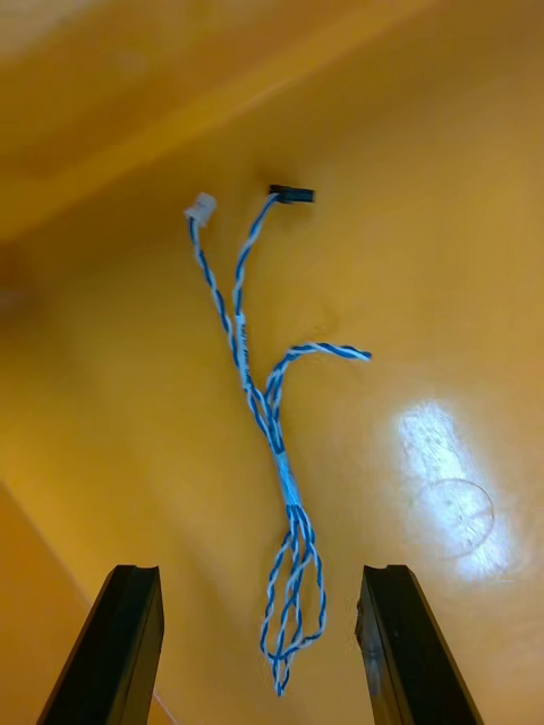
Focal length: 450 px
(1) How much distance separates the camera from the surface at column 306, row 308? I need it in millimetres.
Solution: 142 millimetres
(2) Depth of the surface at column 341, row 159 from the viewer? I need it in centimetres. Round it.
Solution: 13 centimetres
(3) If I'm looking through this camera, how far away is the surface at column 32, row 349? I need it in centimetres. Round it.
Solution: 14 centimetres
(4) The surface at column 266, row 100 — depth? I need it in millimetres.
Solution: 126 millimetres
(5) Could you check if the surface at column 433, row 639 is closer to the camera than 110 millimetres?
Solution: yes
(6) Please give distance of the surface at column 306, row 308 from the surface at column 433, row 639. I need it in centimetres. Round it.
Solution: 9 centimetres
